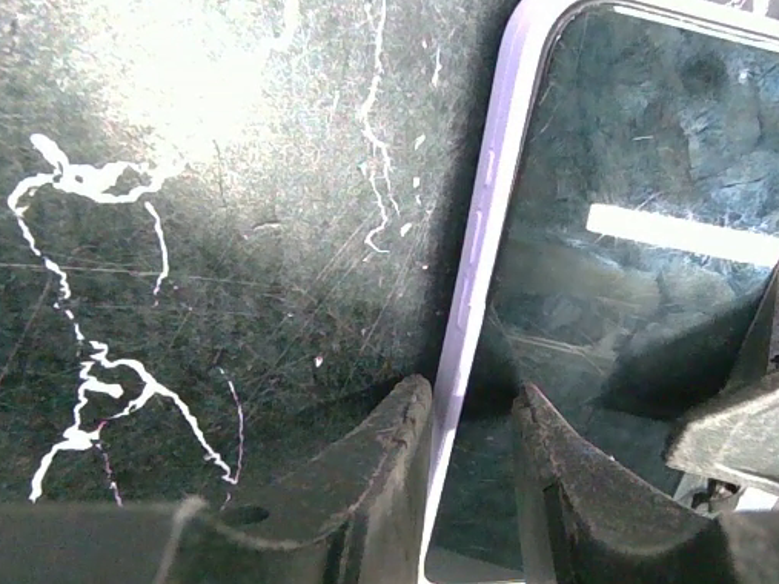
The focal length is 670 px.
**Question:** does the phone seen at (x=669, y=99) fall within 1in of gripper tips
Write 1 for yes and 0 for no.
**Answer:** 0

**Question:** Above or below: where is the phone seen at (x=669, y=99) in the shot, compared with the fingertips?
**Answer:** above

